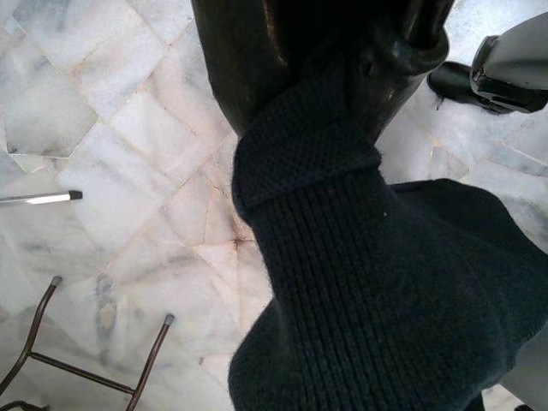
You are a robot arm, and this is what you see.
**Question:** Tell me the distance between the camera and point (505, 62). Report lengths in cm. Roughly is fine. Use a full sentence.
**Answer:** From where the picture was taken, point (505, 62) is about 36 cm away.

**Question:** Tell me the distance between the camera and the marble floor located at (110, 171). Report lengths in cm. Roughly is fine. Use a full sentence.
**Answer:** From where the picture was taken, the marble floor located at (110, 171) is about 92 cm away.

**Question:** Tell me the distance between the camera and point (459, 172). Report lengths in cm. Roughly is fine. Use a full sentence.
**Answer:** From where the picture was taken, point (459, 172) is about 75 cm away.

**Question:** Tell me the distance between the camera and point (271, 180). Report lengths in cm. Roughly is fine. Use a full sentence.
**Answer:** From where the picture was taken, point (271, 180) is about 6 cm away.

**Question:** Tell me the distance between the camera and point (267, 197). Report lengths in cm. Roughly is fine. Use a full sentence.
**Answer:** From where the picture was taken, point (267, 197) is about 6 cm away.

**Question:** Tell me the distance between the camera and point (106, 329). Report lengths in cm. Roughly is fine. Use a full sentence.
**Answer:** From where the picture was taken, point (106, 329) is about 109 cm away.

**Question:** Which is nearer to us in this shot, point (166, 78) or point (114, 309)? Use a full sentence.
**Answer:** Of point (114, 309) and point (166, 78), the one nearer the lens is point (166, 78).

